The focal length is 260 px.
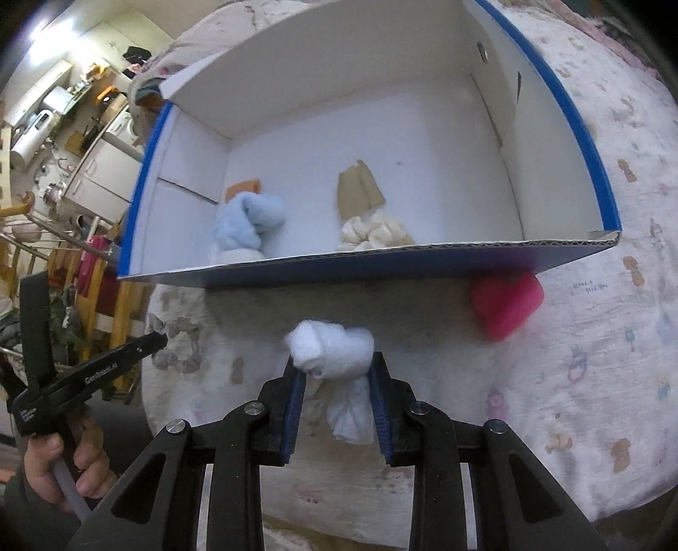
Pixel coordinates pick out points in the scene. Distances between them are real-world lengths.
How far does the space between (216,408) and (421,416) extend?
0.23 m

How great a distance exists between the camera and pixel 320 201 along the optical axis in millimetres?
233

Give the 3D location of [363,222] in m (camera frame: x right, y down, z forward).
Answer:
(0.021, -0.057, 0.202)

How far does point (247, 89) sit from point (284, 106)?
0.05 m

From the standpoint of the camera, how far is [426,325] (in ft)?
0.58

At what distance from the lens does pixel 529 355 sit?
0.14 metres

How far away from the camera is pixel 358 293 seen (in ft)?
0.67

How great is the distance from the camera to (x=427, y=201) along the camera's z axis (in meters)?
0.19

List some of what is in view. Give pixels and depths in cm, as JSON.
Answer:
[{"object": "white sock", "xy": [331, 350], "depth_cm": 10.5}, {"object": "cream scrunchie", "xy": [375, 231], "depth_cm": 17.5}]

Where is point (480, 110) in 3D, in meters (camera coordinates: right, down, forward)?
(0.135, -0.173, 0.172)

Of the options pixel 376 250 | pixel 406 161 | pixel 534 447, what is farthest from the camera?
pixel 406 161

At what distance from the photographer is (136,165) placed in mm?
1868

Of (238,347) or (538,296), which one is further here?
(238,347)

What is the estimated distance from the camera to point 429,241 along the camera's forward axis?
0.620 ft

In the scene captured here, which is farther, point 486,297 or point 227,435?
point 486,297

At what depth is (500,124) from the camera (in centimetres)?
15.4

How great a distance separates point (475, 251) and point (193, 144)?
1.096ft

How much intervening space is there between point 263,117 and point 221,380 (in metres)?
0.32
